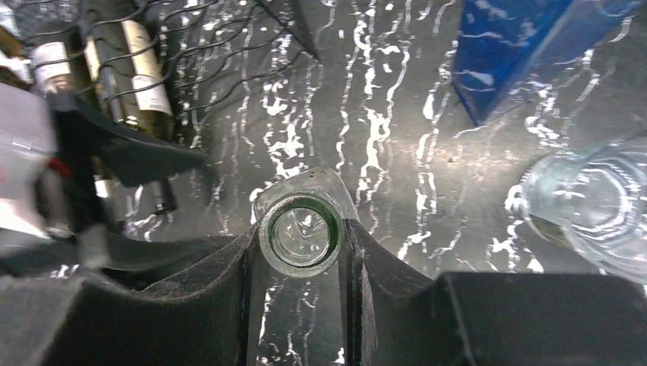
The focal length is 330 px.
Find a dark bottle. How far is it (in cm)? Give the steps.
Pixel: (117, 38)
Edges: (100, 78), (157, 62)
Size in pixels = √((157 - 100)² + (78 - 62)²) = 59 px
True size ≈ 6.8 cm
Depth = focal length × true size / size in pixels = 330 × 6.8 / 59 = 38.0 cm
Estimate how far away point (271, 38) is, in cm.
40.8
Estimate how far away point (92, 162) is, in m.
0.238
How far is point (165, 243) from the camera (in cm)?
22.2
